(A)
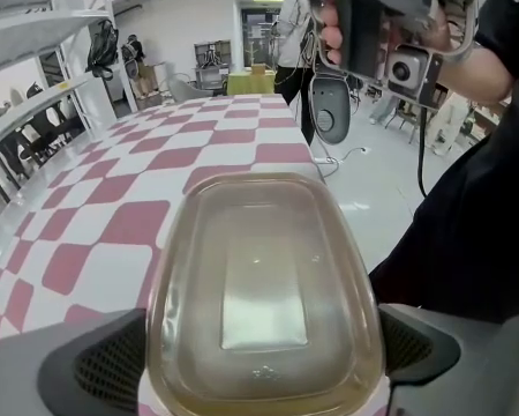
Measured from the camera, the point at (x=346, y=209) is 1.29m away.
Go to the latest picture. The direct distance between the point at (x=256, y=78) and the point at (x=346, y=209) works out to 1.53m.
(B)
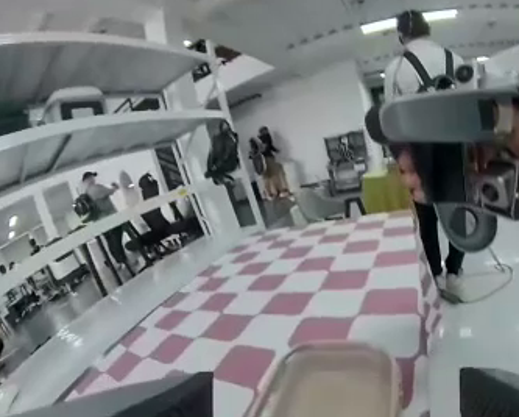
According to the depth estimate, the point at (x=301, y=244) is 0.68m from the camera.
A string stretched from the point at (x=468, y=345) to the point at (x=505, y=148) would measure 1.25m.
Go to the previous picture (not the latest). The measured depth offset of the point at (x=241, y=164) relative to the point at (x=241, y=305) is 0.16m.
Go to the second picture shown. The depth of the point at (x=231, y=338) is 0.37m.
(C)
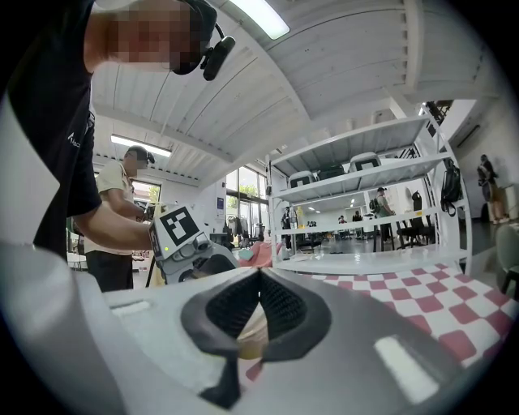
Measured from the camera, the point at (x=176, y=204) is 3.34m away.
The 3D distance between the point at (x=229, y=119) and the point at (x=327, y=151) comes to 1.80m.
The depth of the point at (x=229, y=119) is 1.97m.
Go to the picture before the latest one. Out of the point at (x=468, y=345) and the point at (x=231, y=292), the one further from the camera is the point at (x=468, y=345).
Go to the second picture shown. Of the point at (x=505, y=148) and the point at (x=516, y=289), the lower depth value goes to the point at (x=505, y=148).
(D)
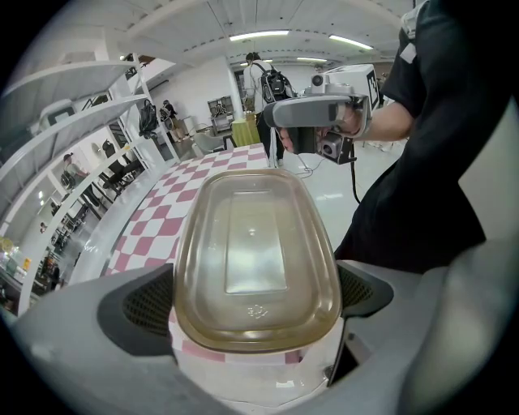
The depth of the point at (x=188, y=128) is 4.30m.
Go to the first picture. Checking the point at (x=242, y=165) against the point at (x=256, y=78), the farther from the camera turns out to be the point at (x=256, y=78).
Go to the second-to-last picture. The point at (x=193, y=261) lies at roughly 0.20m from the camera.
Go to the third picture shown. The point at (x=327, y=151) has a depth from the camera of 1.31m.
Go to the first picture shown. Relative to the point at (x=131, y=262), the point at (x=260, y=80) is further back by 1.42m.
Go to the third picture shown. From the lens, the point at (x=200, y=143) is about 2.43m away.
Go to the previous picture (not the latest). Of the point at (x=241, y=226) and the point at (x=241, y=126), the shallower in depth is the point at (x=241, y=126).
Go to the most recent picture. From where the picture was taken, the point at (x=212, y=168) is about 0.55m away.
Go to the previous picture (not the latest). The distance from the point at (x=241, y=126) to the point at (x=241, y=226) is 4.05m.
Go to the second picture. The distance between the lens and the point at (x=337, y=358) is 0.20m.
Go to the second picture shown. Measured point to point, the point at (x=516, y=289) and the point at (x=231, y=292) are 1.69m apart.
